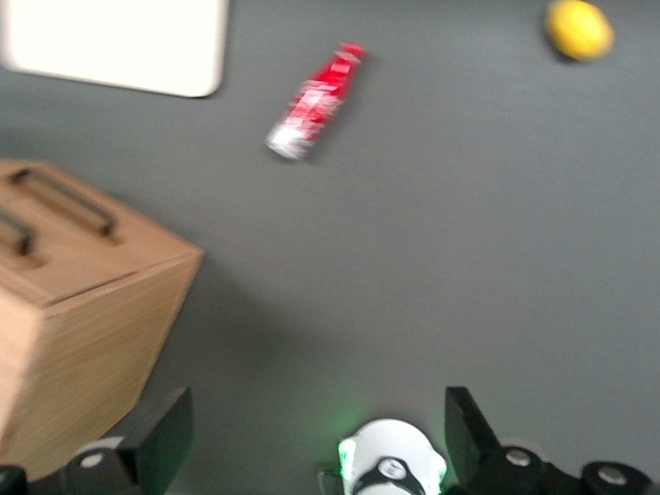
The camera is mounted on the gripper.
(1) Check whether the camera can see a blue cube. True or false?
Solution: False.
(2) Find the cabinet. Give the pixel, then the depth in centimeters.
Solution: (81,291), 50 centimeters
